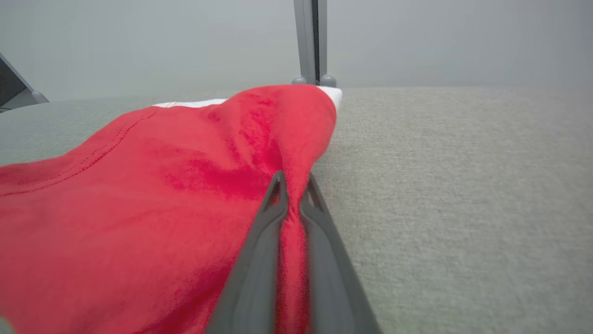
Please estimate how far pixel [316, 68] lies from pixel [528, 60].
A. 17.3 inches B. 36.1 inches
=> A.
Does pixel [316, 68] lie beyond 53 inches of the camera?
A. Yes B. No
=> B.
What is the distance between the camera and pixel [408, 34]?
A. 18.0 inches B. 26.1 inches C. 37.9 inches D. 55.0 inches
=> A.
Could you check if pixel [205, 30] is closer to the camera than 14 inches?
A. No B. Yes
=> A.
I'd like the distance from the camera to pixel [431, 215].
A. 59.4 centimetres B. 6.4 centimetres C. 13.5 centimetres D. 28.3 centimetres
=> C.
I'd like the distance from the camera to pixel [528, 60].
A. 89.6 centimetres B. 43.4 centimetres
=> B.
